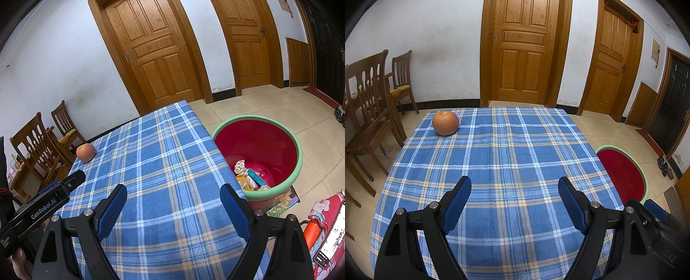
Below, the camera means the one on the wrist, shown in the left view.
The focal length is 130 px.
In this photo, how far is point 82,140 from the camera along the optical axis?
1.654 meters

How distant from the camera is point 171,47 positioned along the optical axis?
51.33 inches

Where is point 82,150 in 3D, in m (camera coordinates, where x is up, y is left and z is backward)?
(-0.003, 0.319, -0.391)

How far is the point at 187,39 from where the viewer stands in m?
1.173

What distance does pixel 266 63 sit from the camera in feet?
4.446

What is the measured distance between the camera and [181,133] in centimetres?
34.5

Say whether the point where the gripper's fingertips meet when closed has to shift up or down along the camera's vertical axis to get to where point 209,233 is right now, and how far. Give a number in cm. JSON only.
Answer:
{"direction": "down", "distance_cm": 8.2}

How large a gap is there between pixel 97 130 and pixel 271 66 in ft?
9.617

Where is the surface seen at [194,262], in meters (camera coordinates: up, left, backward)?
(-0.152, -0.028, -0.129)

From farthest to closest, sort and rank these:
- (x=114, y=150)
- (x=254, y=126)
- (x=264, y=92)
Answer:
(x=264, y=92) → (x=114, y=150) → (x=254, y=126)

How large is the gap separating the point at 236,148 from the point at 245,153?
0.166 feet

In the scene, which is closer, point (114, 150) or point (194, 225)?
point (194, 225)

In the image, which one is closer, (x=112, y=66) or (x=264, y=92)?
(x=112, y=66)

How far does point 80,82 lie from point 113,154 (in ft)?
5.213

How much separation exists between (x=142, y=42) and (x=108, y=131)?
4.435 ft

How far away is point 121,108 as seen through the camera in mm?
1582

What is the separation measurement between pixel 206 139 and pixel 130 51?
67.70 inches

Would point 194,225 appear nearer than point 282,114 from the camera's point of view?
Yes

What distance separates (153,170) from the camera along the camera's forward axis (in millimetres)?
281

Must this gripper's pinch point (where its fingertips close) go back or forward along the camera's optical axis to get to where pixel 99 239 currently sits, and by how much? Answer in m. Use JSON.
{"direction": "back", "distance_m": 0.074}

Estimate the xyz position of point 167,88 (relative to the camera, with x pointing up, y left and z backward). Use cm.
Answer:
(84.3, 6.8, -168.9)

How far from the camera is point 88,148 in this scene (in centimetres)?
40.5

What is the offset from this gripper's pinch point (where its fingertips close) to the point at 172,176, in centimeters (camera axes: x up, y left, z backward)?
(-1.4, 0.2, -12.7)

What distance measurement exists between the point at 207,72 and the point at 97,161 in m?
1.520

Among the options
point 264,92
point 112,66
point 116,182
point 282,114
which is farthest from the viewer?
point 264,92

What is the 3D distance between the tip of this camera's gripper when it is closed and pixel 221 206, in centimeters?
10.0

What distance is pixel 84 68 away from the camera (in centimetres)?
113.4
